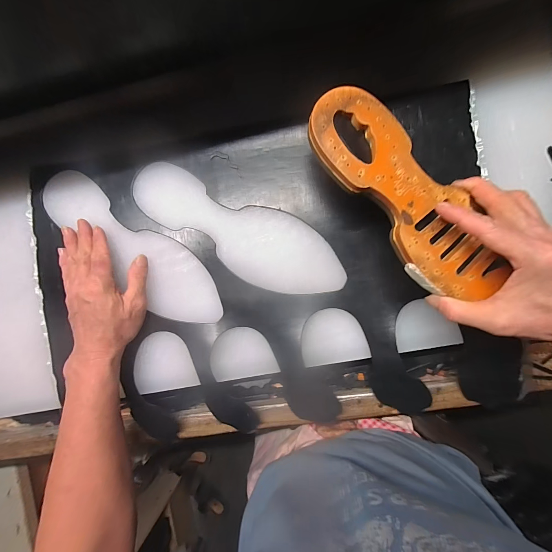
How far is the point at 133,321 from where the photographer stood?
12.93 inches

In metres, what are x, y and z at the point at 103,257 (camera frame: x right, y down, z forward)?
(-0.211, -0.023, 0.330)

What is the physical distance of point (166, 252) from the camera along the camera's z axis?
0.348 meters

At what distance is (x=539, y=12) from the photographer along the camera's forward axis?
0.322m

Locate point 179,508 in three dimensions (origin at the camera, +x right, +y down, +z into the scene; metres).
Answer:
(-0.432, 1.037, 1.199)

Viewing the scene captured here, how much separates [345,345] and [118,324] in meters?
0.271

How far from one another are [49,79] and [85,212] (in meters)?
0.151

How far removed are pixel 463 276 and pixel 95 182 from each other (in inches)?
17.90

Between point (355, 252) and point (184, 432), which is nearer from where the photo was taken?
point (355, 252)

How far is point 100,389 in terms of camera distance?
0.301 m

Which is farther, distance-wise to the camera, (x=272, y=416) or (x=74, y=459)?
(x=272, y=416)

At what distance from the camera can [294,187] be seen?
334 millimetres

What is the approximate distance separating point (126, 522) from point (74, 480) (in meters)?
0.072

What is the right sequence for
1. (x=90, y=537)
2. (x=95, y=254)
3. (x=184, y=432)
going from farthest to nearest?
1. (x=184, y=432)
2. (x=95, y=254)
3. (x=90, y=537)

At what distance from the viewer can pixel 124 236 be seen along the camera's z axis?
1.154 feet

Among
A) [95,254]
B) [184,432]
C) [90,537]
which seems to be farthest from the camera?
[184,432]

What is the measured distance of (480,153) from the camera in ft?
1.055

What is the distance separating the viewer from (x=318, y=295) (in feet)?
1.087

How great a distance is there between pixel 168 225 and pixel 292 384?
270mm

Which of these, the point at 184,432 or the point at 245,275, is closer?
the point at 245,275

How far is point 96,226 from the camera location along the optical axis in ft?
1.153

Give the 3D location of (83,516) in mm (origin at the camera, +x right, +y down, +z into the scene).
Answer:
(-185, 230, 258)

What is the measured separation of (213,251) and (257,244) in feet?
0.189
